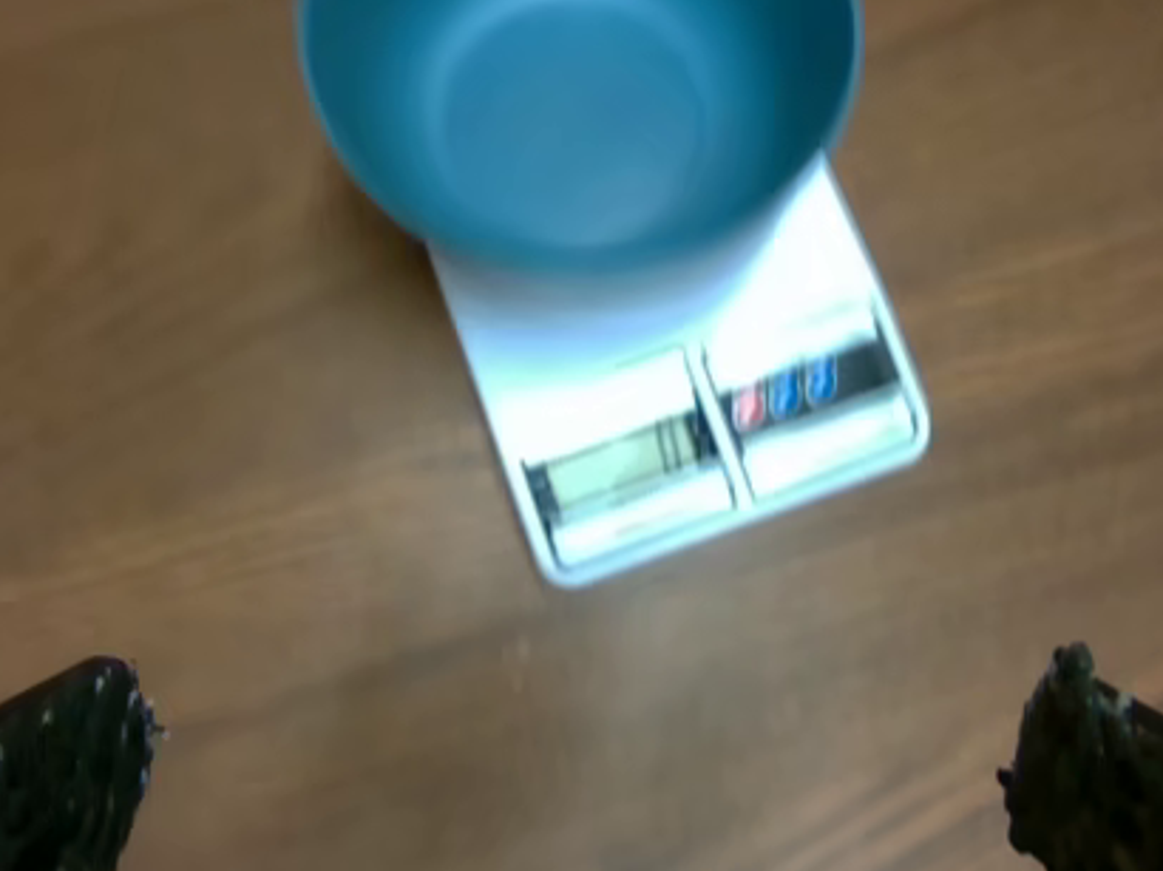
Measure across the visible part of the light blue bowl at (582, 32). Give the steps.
True size ≈ 16.6 cm
Opposite edges: (304, 72), (858, 72)
Apparent size = 858 - 304 = 554 px
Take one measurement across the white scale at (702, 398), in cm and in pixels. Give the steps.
True size ≈ 15.2 cm
Opposite edges: (491, 427), (884, 294)
Apparent size = √((884 - 491)² + (427 - 294)²) = 415 px
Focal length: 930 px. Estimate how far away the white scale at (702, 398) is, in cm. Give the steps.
Distance = focal length · true size / apparent size = 930 · 15.2 / 415 = 34.1 cm
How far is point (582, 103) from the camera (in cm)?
33.6
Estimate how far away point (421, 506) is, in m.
0.339
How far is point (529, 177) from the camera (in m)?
0.330
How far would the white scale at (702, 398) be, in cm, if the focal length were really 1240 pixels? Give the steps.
Distance = focal length · true size / apparent size = 1240 · 15.2 / 415 = 45.4 cm
